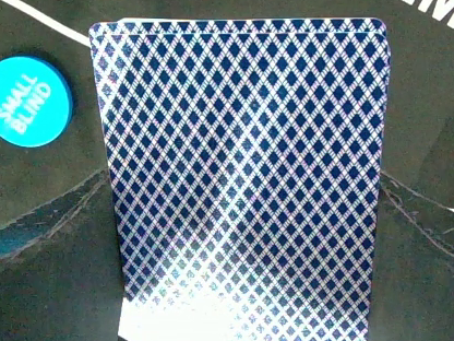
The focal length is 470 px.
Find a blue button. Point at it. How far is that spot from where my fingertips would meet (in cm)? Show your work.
Where the fingertips would meet: pixel (239, 163), depth ~ 14.9 cm
Blue button: pixel (24, 86), depth ~ 25.3 cm
Ahead = object depth - fingertip depth = 25.3 - 14.9 = 10.4 cm
Right of the fingertips ~ -11.7 cm
Down from the fingertips ~ -2.9 cm
Distance = sqrt(ahead**2 + right**2 + down**2) = sqrt(10.4**2 + (-11.7)**2 + (-2.9)**2) = 15.9 cm
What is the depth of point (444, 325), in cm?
7.0
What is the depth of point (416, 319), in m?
0.08
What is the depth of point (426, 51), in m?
0.24
